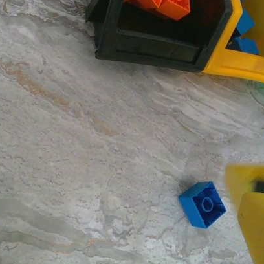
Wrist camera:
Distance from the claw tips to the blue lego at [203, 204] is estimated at 0.18 meters.
